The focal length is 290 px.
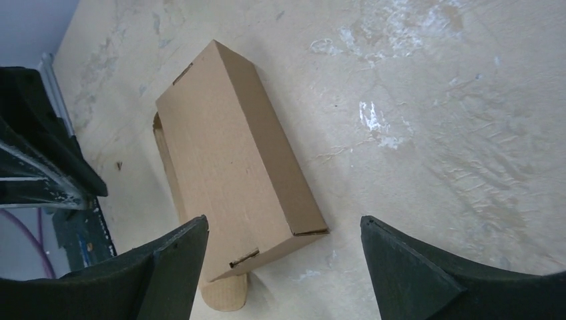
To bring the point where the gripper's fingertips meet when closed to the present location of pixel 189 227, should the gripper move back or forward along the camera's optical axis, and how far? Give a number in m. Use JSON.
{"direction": "back", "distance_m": 0.026}

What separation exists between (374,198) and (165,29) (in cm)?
35.1

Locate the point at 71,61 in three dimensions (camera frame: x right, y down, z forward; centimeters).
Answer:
(-42.3, -19.9, 55.6)

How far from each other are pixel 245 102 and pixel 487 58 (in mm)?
168

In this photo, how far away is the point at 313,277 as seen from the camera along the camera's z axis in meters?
0.231

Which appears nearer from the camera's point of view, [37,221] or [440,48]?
[440,48]

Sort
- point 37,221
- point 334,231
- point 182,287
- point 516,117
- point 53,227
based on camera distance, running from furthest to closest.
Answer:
1. point 37,221
2. point 53,227
3. point 334,231
4. point 516,117
5. point 182,287

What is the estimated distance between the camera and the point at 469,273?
6.9 centimetres

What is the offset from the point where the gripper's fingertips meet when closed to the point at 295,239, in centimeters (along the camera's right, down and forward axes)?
(0.7, 2.5, 4.7)

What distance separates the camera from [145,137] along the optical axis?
15.07 inches

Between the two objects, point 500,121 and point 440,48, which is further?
point 440,48

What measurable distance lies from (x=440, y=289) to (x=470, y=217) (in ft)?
0.413

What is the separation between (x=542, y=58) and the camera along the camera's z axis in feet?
0.541

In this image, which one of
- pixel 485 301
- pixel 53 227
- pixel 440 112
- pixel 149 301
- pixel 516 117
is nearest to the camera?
pixel 485 301

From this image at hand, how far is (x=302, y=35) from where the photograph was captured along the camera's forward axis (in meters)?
0.259

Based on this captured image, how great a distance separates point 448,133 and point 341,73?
0.094m

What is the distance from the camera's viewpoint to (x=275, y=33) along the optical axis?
277 millimetres

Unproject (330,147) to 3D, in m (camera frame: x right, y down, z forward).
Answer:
(0.034, -0.013, 0.233)

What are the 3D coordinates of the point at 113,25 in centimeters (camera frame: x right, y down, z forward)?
(-28.8, -22.8, 47.1)

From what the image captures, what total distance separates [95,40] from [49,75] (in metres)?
0.189

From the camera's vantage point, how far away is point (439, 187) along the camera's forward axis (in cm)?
18.8

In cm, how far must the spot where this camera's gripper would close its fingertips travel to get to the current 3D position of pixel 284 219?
4.2

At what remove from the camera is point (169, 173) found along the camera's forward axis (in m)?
0.276

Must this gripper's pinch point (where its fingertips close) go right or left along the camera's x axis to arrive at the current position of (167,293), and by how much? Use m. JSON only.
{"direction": "left", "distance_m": 0.039}

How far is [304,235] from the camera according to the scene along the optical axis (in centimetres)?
19.7

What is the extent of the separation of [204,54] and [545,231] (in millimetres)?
268

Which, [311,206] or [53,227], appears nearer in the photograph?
[311,206]
